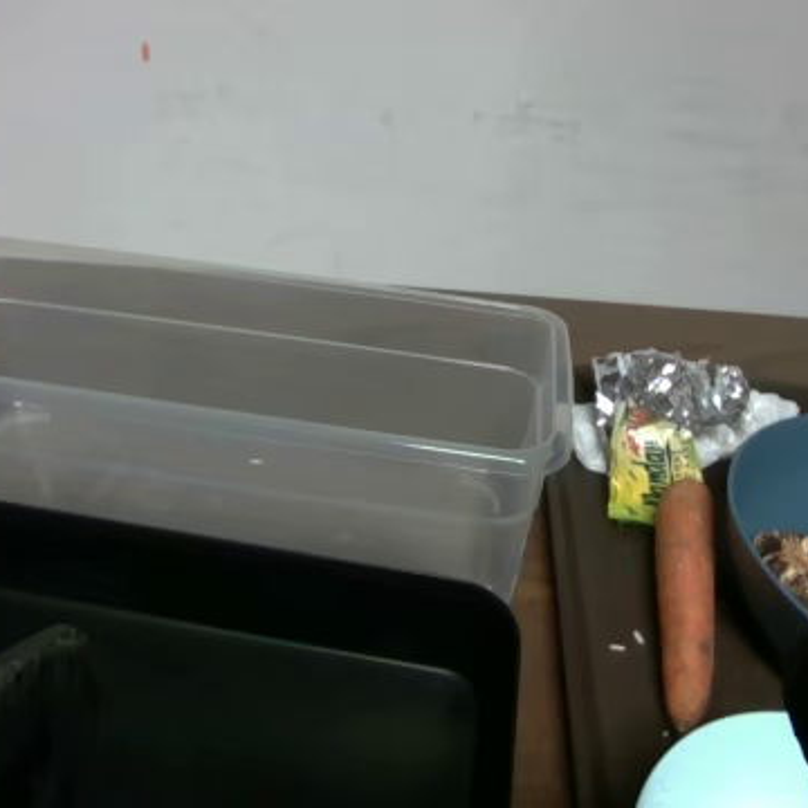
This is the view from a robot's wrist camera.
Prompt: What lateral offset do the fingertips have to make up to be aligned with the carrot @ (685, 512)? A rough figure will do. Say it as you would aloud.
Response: right eleven centimetres

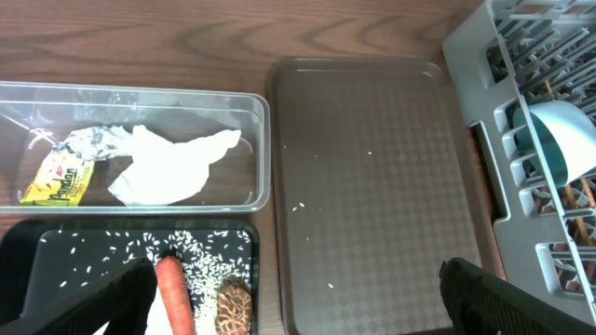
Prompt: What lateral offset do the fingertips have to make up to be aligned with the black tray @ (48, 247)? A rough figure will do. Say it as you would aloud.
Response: left thirty centimetres

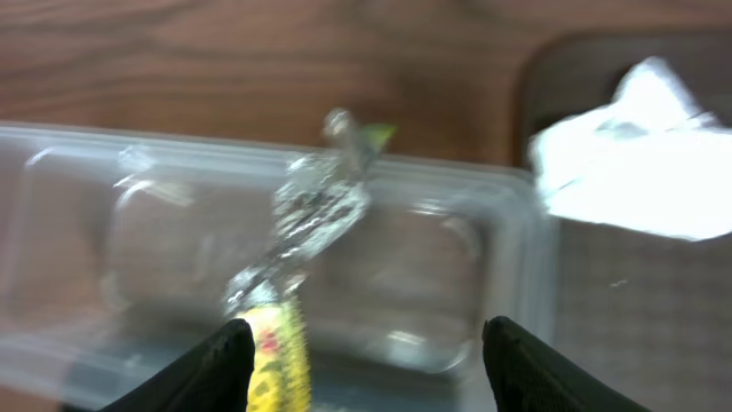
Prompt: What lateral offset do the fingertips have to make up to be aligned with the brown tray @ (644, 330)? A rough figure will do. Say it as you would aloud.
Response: right seventeen centimetres

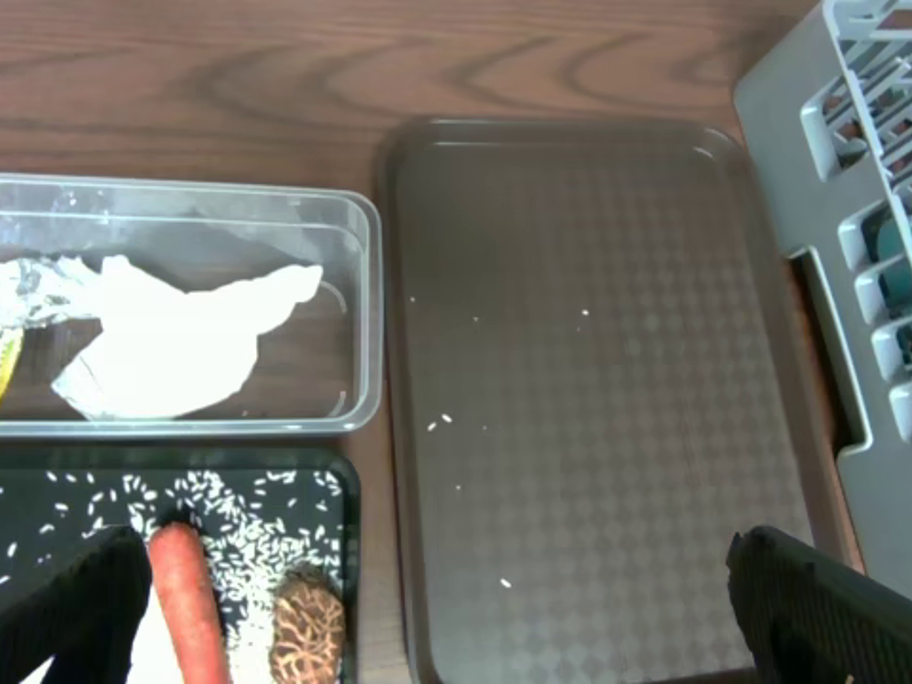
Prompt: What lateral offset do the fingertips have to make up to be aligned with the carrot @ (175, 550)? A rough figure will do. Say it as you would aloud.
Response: left fifteen centimetres

